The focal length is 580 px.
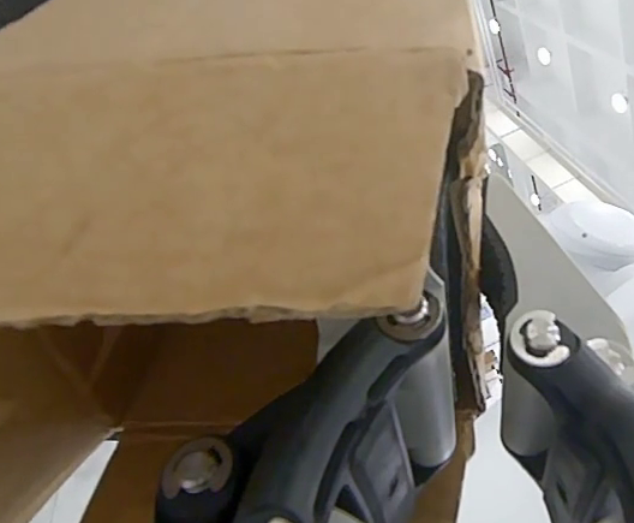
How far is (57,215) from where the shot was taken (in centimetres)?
7.1

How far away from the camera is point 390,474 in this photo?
0.093 metres

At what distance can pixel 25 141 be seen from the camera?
8.0cm

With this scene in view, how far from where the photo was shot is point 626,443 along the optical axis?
69 millimetres

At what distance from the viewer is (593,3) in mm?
5357

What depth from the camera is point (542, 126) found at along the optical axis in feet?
23.551

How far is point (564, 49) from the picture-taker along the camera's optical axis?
6.179 meters

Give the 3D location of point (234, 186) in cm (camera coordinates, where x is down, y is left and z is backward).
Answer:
(-0.8, 0.9, -6.8)

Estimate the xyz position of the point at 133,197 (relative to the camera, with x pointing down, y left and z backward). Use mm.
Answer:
(-7, 20, -70)

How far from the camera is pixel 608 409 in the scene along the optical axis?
0.238 ft

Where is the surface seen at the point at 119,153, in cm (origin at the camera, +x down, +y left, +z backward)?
(-1.3, 2.3, -7.5)

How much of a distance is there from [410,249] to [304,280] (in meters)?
0.011

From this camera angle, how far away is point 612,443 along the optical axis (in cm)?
6.9
